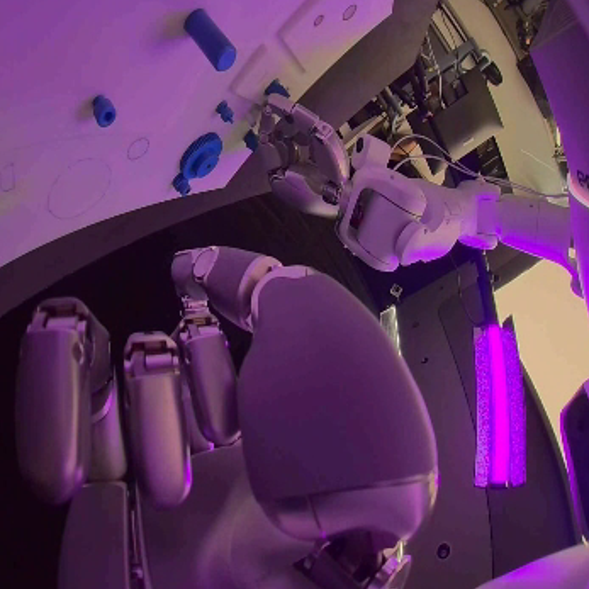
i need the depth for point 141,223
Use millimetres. 294 mm.
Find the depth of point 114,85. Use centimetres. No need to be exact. 9 cm.
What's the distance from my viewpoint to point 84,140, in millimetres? 106 mm.
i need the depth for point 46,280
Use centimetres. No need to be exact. 17 cm.
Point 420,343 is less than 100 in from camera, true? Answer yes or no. Yes.
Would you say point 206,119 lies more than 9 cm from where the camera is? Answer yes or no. Yes.
